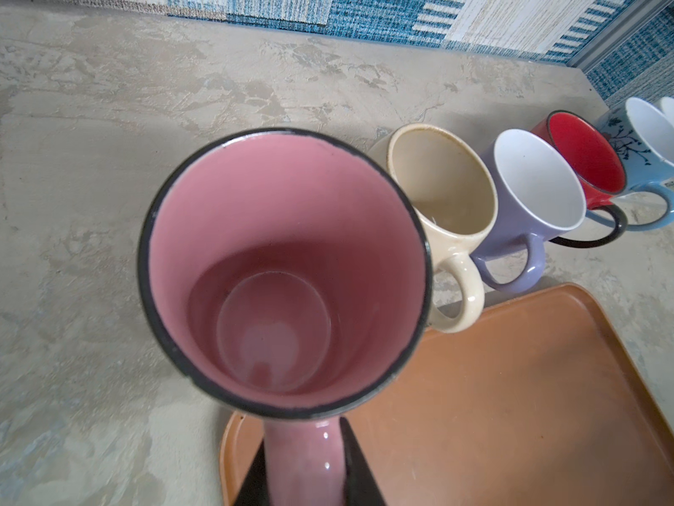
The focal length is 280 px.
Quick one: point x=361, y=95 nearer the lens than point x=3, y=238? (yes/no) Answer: no
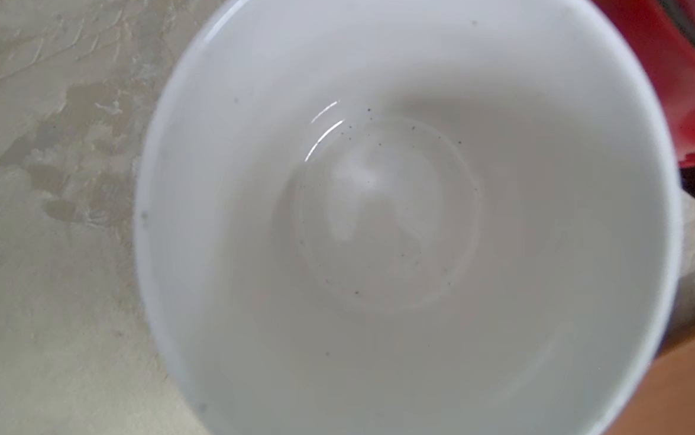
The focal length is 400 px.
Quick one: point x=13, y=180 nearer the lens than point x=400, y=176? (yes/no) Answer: no
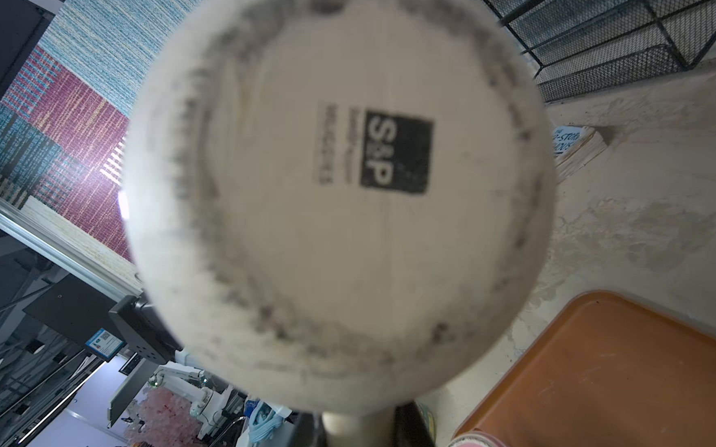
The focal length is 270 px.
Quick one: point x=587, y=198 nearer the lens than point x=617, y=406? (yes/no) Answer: no
